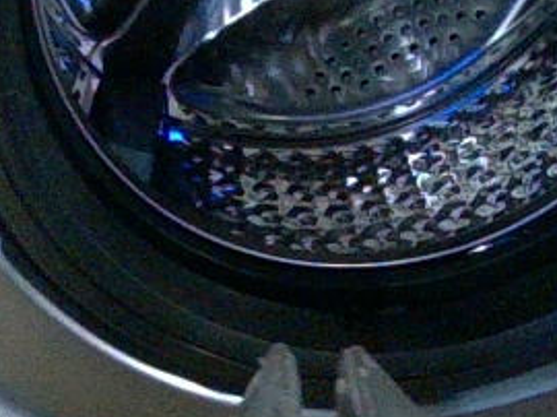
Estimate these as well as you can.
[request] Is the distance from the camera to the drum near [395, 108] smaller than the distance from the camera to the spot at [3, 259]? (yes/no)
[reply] No.
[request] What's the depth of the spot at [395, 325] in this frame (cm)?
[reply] 44.6 cm.
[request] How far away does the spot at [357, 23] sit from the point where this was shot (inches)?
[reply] 31.0 in.
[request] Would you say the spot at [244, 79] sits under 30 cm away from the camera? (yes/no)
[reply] No.
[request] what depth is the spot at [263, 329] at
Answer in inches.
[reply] 16.3 in.
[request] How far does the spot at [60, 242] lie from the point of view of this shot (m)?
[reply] 0.348 m.
